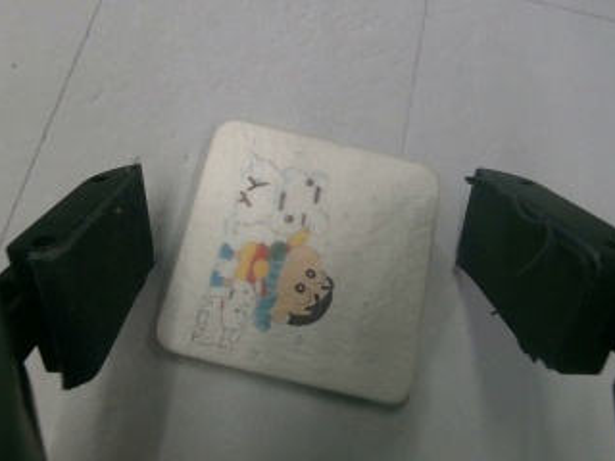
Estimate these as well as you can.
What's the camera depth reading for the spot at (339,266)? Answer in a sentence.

The spot at (339,266) sits about 0.096 m away.

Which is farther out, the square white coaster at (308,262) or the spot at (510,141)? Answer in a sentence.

That's the spot at (510,141).

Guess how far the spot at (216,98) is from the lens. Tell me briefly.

About 0.109 m from the camera.

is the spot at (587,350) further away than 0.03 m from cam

yes

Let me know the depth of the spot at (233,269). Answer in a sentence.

I'd estimate 0.092 m.

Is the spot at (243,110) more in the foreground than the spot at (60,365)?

no

